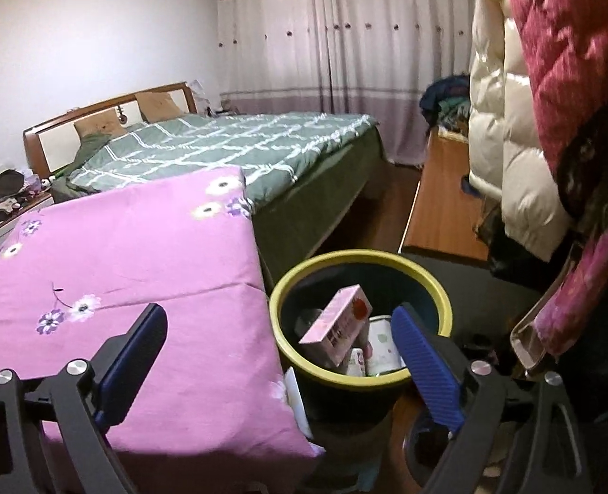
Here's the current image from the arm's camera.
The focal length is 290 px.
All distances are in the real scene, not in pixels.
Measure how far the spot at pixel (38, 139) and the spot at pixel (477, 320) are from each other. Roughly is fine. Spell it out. two hundred eighty-seven centimetres
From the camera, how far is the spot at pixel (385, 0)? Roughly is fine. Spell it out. two hundred one centimetres
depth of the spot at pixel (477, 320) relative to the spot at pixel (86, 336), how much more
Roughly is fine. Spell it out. forty-two centimetres
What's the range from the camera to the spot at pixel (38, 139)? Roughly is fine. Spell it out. one hundred forty-eight centimetres
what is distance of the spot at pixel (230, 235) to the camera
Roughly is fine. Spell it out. forty-two centimetres
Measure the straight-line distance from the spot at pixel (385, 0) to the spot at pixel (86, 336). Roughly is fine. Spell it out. three hundred twenty-three centimetres
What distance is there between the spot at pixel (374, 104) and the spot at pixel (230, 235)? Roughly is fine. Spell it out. two hundred seventy-five centimetres
